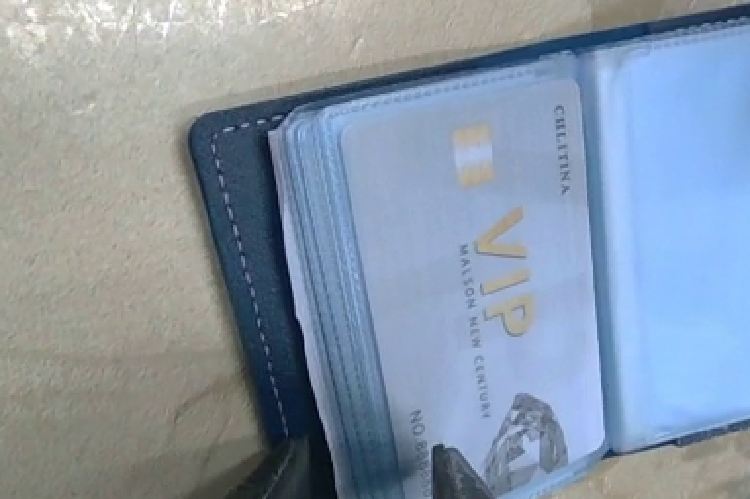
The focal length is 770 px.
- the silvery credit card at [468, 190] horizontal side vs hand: Right.
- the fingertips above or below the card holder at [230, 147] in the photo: Below.
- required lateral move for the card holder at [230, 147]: Left.
